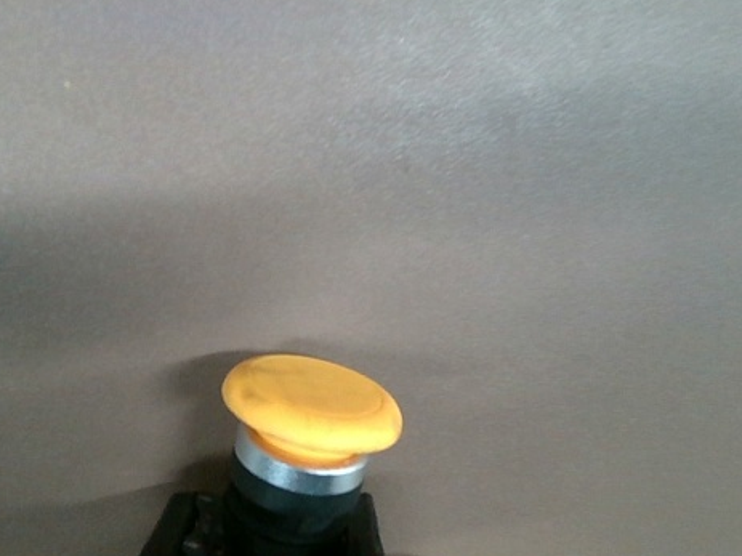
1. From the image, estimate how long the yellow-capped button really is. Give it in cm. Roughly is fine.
4
